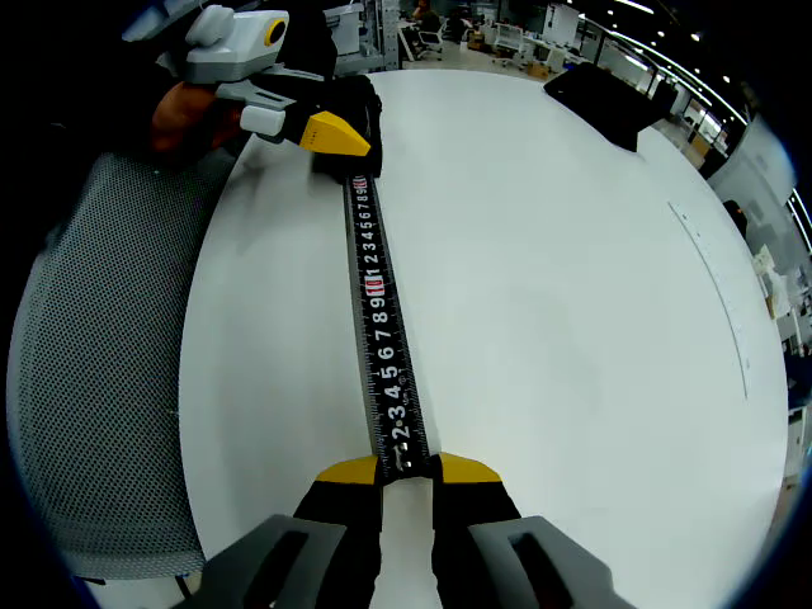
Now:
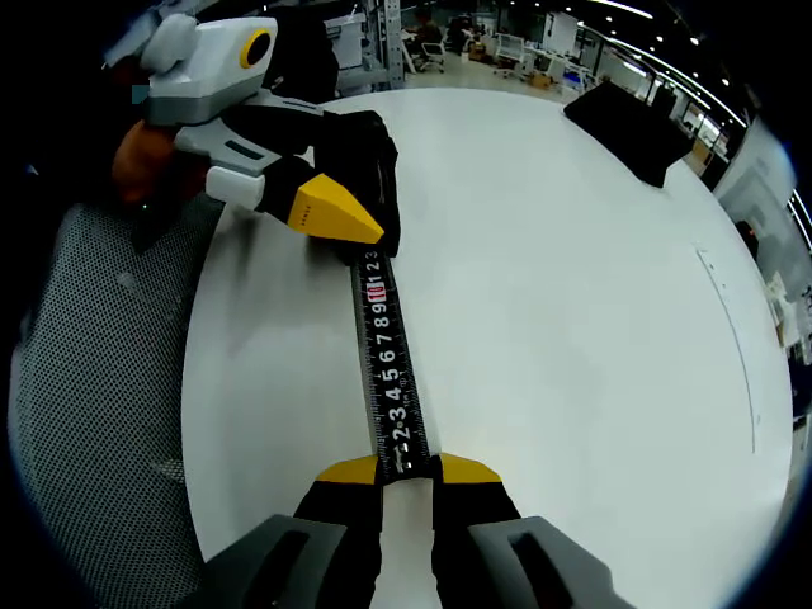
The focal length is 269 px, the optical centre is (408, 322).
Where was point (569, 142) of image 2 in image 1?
[545, 113]
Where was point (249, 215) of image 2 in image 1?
[259, 163]
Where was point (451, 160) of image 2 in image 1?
[432, 121]
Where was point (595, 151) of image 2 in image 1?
[572, 122]
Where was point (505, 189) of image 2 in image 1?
[478, 141]
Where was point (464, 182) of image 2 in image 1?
[443, 136]
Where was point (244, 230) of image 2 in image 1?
[253, 177]
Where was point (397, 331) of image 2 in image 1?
[376, 220]
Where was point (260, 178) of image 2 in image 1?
[282, 112]
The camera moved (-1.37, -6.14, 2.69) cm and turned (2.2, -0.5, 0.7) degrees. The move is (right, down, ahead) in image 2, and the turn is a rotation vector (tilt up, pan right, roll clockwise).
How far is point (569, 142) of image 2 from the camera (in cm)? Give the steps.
In image 1: (545, 113)
Lens distortion: too large to triangulate
Estimated depth ≈ 26.2 cm
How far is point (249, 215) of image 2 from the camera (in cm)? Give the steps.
In image 1: (259, 163)
Lens distortion: too large to triangulate
Estimated depth ≈ 21.2 cm
